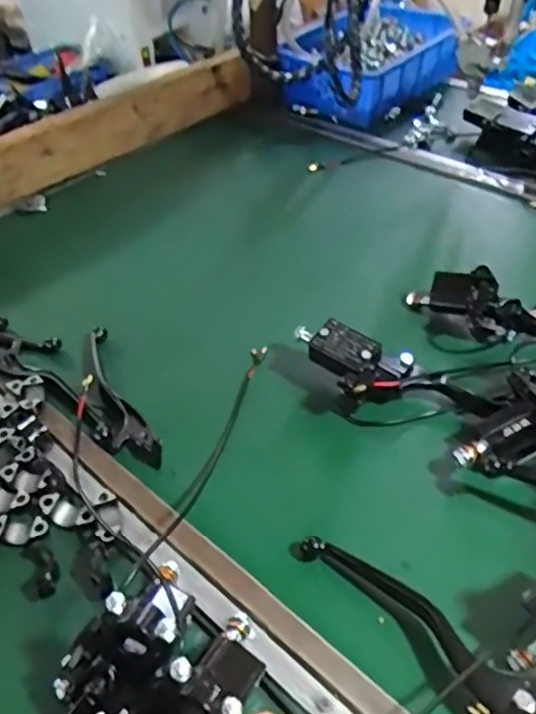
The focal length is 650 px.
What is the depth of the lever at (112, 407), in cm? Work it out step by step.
Endpoints: (92, 329), (159, 468)
True size ≈ 13.9 cm
Size in the image = √((159 - 92)² + (468 - 329)²) = 154 px
Distance from the camera = focal length · true size / size in the image = 650 · 13.9 / 154 = 58.7 cm
